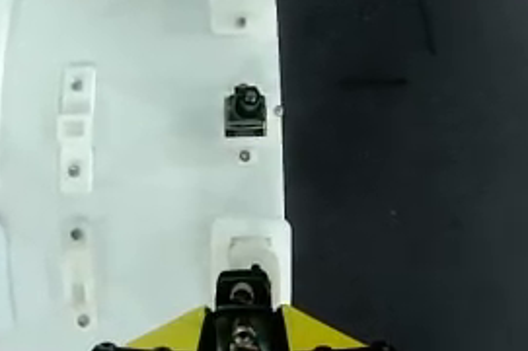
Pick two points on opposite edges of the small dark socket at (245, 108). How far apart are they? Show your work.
Actual size ≈ 2.0 cm
Edge pixels: (245, 84), (245, 135)
Apparent size = 135 − 84 = 51 px
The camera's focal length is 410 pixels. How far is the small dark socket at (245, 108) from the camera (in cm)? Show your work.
Depth = focal length × actual size ÷ apparent size = 410 × 2.0 ÷ 51 = 16.1 cm
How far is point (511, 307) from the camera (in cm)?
20.0
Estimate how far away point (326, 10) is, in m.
0.199
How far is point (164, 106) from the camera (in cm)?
18.2
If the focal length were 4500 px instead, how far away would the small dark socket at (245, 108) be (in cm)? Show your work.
Depth = focal length × actual size ÷ apparent size = 4500 × 2.0 ÷ 51 = 176.5 cm
